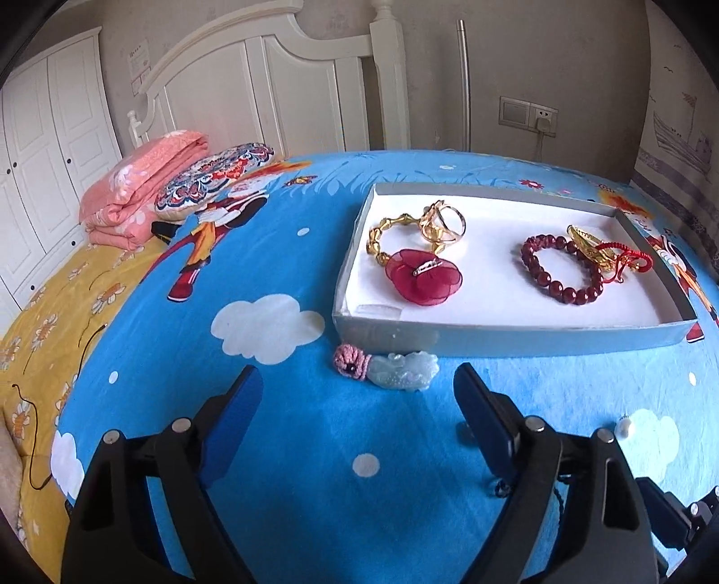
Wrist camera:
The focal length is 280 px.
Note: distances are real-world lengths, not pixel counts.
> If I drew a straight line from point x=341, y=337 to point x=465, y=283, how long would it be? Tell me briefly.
Looks like 9.6 cm.
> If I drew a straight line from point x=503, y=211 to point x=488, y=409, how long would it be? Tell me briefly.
Looks like 21.9 cm.
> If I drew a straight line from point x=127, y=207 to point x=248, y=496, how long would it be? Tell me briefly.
Looks like 98.7 cm.
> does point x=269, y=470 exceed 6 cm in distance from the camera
yes
